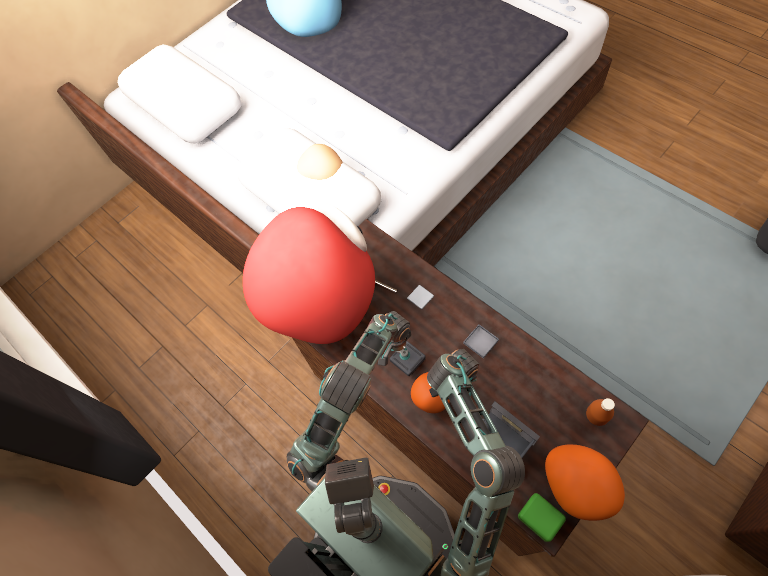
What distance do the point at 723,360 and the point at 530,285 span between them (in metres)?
0.919

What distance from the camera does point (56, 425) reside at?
4.398 ft

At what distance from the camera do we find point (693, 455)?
2368 mm

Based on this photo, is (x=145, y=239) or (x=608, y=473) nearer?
(x=608, y=473)

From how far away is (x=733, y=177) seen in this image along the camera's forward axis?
298.6 cm

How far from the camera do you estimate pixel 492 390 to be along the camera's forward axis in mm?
1825

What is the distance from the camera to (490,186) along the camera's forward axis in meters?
2.833

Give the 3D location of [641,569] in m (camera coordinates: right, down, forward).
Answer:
(1.019, 1.114, 2.193)

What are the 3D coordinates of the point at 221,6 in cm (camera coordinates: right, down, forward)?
(-90.9, -157.5, 310.2)

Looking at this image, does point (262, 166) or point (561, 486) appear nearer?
point (561, 486)

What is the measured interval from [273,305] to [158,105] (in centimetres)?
150.3

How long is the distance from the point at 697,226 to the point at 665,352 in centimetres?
74.7

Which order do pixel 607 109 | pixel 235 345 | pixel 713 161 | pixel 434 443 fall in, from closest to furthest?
pixel 434 443 → pixel 235 345 → pixel 713 161 → pixel 607 109

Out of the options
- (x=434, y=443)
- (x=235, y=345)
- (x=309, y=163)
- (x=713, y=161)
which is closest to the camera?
(x=434, y=443)

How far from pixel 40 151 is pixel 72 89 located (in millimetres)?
376

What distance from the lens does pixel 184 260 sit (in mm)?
3042

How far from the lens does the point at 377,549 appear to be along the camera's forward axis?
1315 millimetres

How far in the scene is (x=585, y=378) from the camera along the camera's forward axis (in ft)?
5.961

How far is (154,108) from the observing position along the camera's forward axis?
262.9cm

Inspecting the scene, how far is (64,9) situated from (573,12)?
2.455 meters

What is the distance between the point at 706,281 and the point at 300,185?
2008mm

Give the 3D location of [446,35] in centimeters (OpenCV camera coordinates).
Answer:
(31.6, -127.5, 279.9)

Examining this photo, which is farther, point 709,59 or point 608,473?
point 709,59
